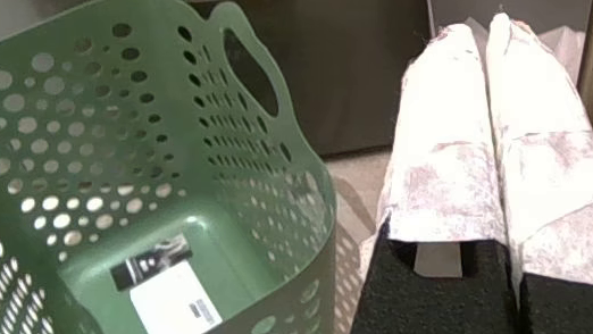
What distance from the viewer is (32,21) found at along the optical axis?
30.82 inches

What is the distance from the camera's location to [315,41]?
805mm

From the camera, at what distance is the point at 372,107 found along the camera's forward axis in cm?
89.2

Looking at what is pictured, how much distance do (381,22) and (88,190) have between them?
375 mm

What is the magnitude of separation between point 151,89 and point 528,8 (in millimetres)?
411

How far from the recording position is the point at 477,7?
729mm

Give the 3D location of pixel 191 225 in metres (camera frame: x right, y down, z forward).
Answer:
(-0.120, 0.067, 0.924)

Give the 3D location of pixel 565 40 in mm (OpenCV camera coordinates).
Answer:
(280, -130, 725)

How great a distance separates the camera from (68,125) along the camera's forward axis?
2.653ft

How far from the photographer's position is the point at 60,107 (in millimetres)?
790

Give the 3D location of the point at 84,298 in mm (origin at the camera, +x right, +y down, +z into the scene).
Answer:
(-229, 142, 890)

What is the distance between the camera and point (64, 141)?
818 millimetres

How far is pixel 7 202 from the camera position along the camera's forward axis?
80.8cm

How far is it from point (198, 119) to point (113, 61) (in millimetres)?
110

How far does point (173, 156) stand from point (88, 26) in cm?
19.5

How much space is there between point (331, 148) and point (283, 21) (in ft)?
0.712

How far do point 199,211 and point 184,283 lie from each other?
0.288 ft

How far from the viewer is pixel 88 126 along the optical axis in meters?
0.822
